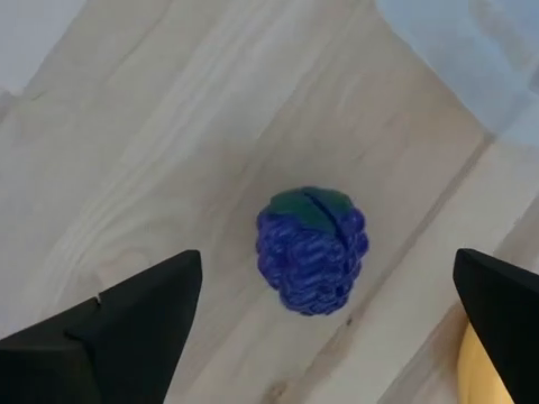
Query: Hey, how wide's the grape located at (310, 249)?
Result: 4.7 cm
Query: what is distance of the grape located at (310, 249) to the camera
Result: 14.3 cm
